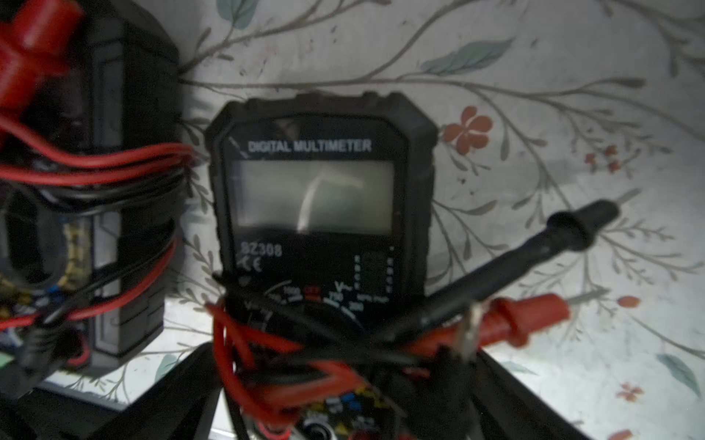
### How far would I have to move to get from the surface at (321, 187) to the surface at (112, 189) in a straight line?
64 mm

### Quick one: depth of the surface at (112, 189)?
75 mm

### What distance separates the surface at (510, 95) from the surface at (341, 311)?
90 mm

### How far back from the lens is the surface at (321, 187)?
71 mm

